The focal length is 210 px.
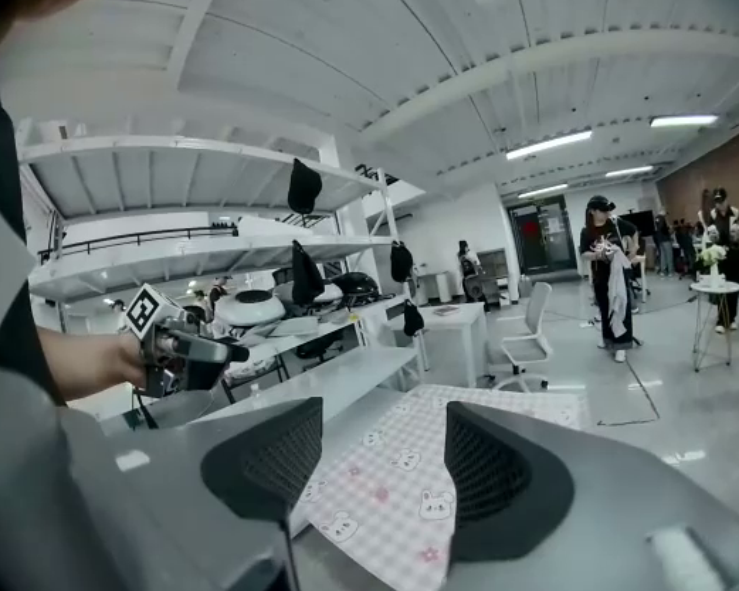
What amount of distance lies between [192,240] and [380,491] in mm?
956

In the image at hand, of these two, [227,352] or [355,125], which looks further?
[355,125]

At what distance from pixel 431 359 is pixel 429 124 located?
295.3 cm

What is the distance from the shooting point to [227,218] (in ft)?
22.595

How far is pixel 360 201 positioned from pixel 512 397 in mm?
1935

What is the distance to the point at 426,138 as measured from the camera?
2426 millimetres

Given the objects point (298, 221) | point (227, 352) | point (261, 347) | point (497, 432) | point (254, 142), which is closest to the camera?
point (497, 432)

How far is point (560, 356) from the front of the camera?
1703 mm

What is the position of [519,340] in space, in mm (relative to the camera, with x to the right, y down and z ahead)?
(1074, 326, 1312)

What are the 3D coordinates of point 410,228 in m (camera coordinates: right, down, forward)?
(0.997, -1.647, 5.086)

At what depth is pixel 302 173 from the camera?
896mm

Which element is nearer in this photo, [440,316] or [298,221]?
[440,316]

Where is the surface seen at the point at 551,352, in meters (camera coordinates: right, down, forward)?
(1.300, 0.410, 1.214)

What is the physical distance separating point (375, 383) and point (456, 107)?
2.824m

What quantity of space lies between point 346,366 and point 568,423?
1338mm

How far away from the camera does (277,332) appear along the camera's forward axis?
90.6 cm

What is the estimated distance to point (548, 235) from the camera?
4.219 meters

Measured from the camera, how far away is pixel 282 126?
60.56 inches

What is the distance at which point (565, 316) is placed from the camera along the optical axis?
259.2cm

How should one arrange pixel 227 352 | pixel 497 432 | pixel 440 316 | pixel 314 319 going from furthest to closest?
1. pixel 440 316
2. pixel 314 319
3. pixel 227 352
4. pixel 497 432

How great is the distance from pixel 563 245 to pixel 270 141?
251.95 inches

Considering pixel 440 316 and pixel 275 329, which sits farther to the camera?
pixel 440 316

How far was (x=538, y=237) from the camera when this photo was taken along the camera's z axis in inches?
171.24
